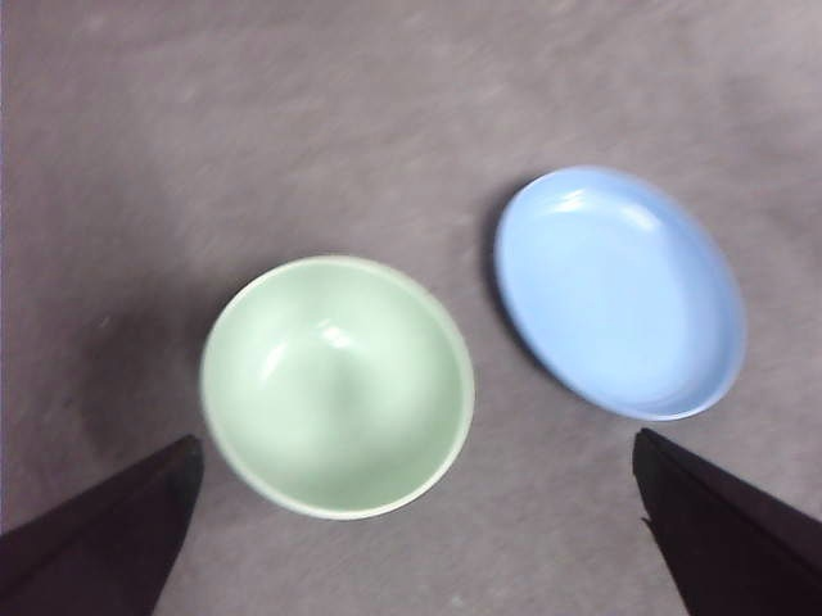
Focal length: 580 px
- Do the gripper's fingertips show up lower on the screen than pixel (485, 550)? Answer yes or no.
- No.
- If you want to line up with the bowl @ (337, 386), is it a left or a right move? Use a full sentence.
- Aligning the TCP with the bowl @ (337, 386) requires a shift to the left.
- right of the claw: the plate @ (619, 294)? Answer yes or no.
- yes
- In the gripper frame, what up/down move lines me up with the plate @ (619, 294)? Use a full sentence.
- For the arm to point straight at the plate @ (619, 294), its up/down shift in the gripper's own frame is 7.3 cm down.
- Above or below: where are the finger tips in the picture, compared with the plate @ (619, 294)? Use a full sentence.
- In the picture, the finger tips are below the plate @ (619, 294).
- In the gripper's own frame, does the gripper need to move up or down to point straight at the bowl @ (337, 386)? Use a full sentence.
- In gripper coordinates, pointing straight at the bowl @ (337, 386) requires the gripper to move down.
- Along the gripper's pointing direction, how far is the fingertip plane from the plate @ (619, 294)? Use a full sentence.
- In the pointing direction, the distance still to close between the jaws and the plate @ (619, 294) is 31.3 cm.
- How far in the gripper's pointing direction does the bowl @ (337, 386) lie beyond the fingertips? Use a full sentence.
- The approach-axis offset between the TCP and the bowl @ (337, 386) is 20.0 cm.
